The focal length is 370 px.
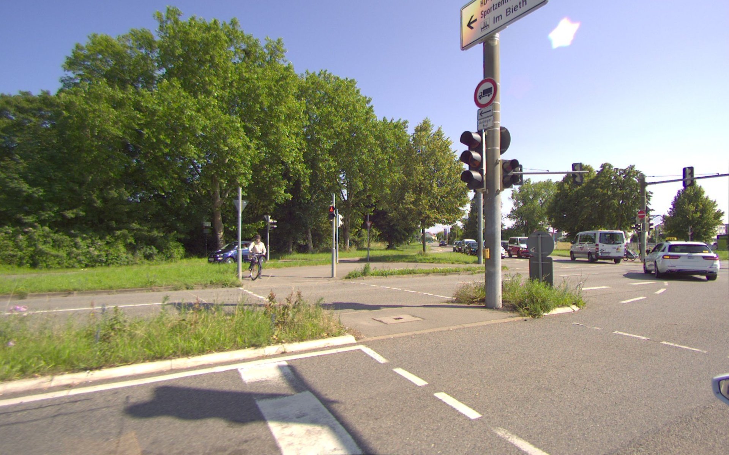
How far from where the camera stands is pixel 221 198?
28476 mm

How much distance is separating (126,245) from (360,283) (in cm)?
1736

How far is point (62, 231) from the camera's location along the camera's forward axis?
66.9 ft

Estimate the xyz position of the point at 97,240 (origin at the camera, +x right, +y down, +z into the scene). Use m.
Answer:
(-15.02, 0.56, 20.82)

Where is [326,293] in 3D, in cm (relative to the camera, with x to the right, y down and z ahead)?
(-107, 159, 980)

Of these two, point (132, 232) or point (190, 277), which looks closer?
point (190, 277)

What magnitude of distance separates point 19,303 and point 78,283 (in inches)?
95.1

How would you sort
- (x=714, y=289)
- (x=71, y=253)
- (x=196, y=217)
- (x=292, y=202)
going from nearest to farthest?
1. (x=714, y=289)
2. (x=71, y=253)
3. (x=196, y=217)
4. (x=292, y=202)

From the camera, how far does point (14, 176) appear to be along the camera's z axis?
63.6ft

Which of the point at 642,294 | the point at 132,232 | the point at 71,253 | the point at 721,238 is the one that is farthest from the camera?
the point at 721,238

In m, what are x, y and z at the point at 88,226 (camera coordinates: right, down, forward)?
(-15.86, -0.23, 21.25)

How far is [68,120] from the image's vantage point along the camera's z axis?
2072cm

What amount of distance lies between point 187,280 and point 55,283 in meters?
3.44

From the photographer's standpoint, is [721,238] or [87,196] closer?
[87,196]

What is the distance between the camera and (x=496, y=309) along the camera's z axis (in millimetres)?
7277

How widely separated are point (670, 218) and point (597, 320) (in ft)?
217

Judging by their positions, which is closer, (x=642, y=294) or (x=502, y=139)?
(x=502, y=139)

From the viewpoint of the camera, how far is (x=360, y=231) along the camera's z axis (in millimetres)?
74134

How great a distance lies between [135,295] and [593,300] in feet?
37.1

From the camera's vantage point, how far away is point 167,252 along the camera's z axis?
24310 mm

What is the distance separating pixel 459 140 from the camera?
7662mm

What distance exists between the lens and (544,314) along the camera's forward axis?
6928mm

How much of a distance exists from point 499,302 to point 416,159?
22592 mm
